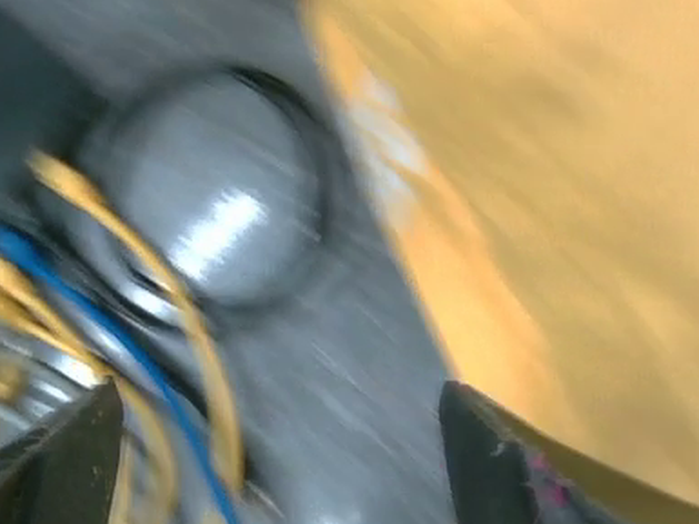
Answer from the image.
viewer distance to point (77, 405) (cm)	12.5
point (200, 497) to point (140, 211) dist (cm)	14.5
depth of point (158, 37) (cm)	36.1
